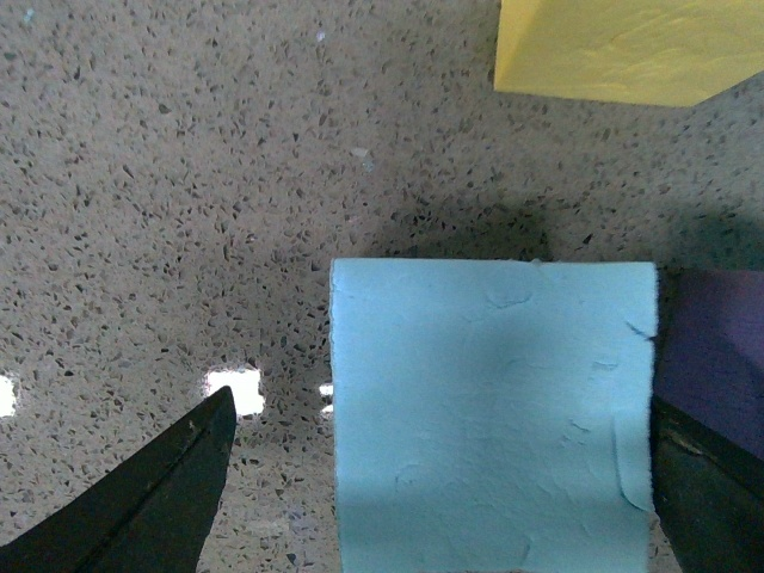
[INFO] left/right shift for the blue block: 0.4 inches right
[INFO] gripper line to the blue block, vertical (wrist cam): 0.6 inches up
